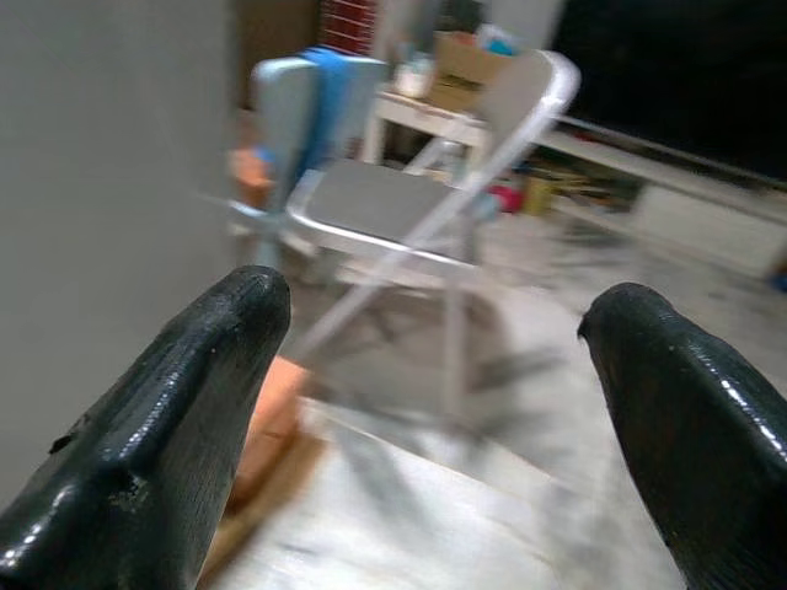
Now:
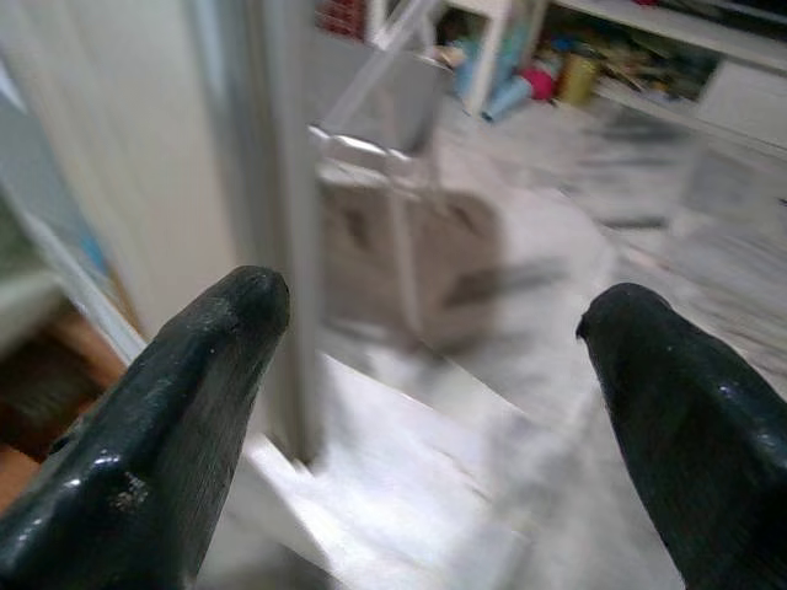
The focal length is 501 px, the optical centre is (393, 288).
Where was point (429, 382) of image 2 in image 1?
[476, 461]
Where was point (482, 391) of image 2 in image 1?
[523, 466]
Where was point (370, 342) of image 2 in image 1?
[418, 427]
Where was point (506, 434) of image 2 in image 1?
[552, 503]
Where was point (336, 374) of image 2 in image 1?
[394, 457]
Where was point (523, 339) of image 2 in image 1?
[543, 418]
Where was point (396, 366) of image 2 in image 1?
[444, 448]
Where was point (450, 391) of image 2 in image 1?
[495, 467]
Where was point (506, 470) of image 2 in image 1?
[558, 535]
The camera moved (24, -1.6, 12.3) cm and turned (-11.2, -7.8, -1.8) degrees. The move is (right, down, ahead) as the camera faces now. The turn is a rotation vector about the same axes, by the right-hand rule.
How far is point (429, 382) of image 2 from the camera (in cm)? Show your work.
Same point in image 1: (476, 461)
Lens distortion: small
Corrected for the turn = (476, 461) rotated by (11.2, 7.8, 1.8) degrees = (539, 364)
Disparity in x = 539 - 429 = 110 px
Pixels from centre = 539 - 393 = 146 px
Depth = (focal length * move right - pixels from centre * move ahead) / disparity = (501 * 24 - 146 * 12.3) / 110 = (12024 - 1795.8) / 110 = 10228.2 / 110 = 93.0 cm
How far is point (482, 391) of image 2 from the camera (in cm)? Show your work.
Same point in image 1: (523, 466)
Lens distortion: small
Corrected for the turn = (523, 466) rotated by (11.2, 7.8, 1.8) degrees = (586, 372)
Disparity in x = 586 - 482 = 104 px
Pixels from centre = 586 - 393 = 193 px
Depth = (focal length * move right - pixels from centre * move ahead) / disparity = (501 * 24 - 193 * 12.3) / 104 = (12024 - 2373.9) / 104 = 9650.1 / 104 = 92.8 cm
